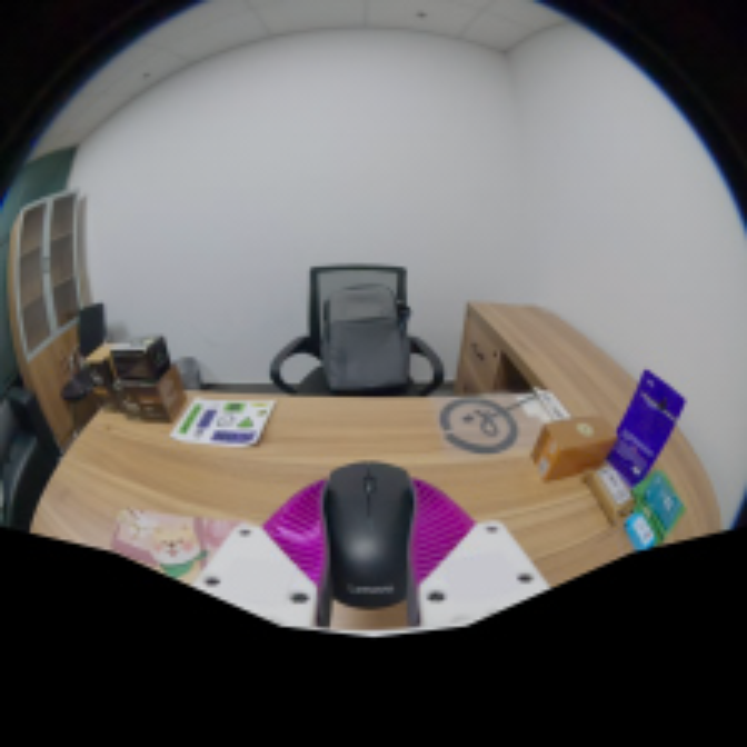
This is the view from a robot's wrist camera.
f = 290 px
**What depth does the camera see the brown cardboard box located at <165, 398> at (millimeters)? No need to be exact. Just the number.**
473

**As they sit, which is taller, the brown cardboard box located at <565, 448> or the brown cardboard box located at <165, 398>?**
brown cardboard box located at <165, 398>

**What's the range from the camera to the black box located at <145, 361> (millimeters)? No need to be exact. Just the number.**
423

